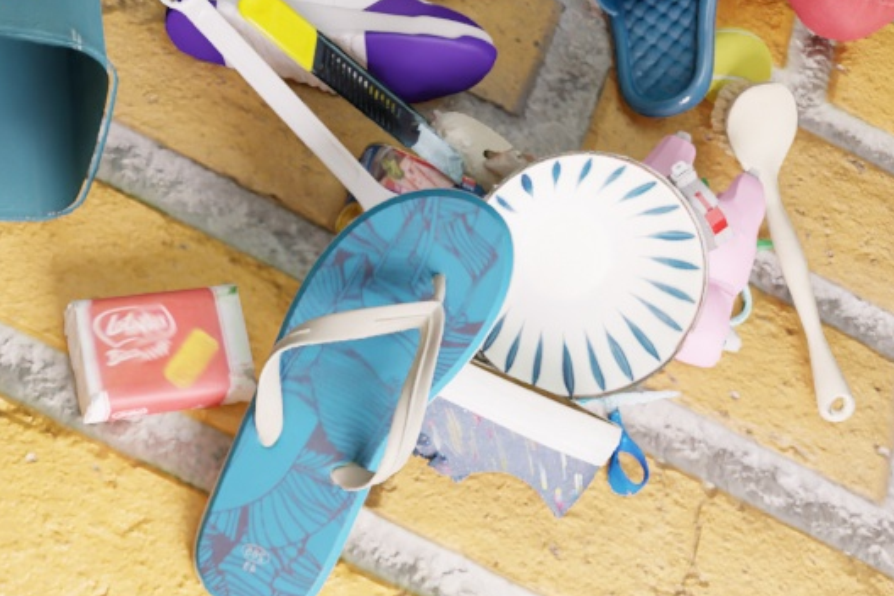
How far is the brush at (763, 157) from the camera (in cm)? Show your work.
Opposite edges: (754, 83), (819, 414)
True span parallel to the image plane ~ 25.6 cm
Span in pixels = sqrt((819 - 754)**2 + (414 - 83)**2) = 337 px
Focal length ~ 1550 px
Distance = focal length * true span / span in pixels = 1550 * 25.6 / 337 = 117.7 cm
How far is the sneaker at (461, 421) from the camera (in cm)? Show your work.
Opposite edges: (258, 375), (623, 430)
True span parallel to the image plane ~ 24.2 cm
Span in pixels = sqrt((623 - 258)**2 + (430 - 375)**2) = 369 px
Distance = focal length * true span / span in pixels = 1550 * 24.2 / 369 = 101.7 cm
